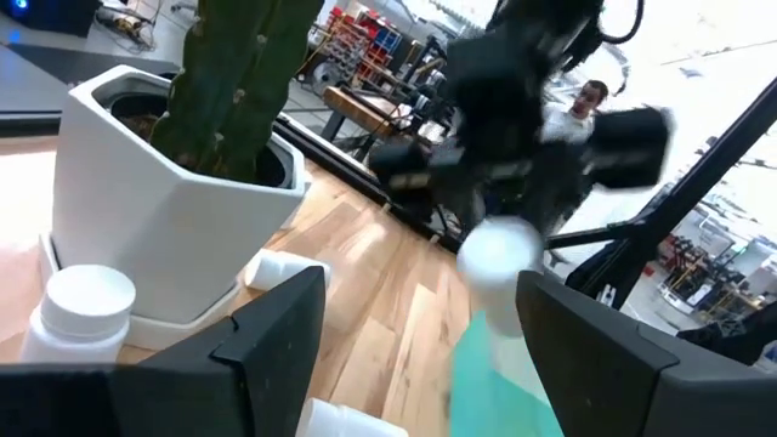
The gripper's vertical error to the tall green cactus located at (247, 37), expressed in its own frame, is 7.6 cm up.
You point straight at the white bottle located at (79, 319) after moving 15.2 cm to the left and 4.7 cm down.
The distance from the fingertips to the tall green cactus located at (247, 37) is 17.0 cm.
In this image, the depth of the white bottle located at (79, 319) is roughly 17.6 cm.
